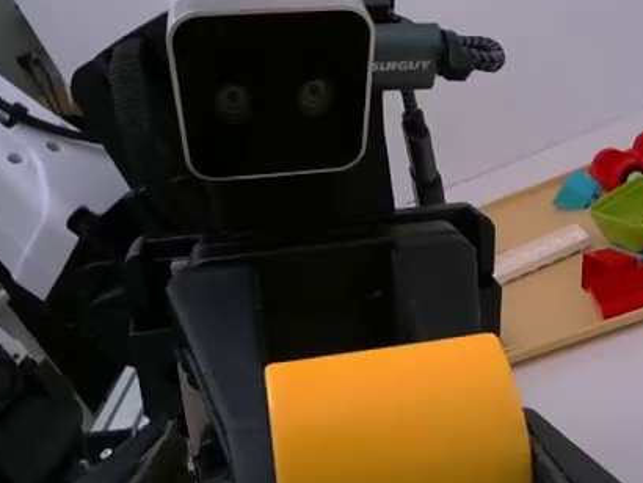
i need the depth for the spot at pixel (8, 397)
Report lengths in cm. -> 37.8 centimetres
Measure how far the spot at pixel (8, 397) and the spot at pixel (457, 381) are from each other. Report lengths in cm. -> 37.4 centimetres
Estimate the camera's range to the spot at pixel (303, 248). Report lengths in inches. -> 5.9 inches
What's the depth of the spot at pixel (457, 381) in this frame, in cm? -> 7.5 centimetres
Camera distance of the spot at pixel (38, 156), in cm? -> 26.1 centimetres
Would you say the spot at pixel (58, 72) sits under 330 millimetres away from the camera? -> nope
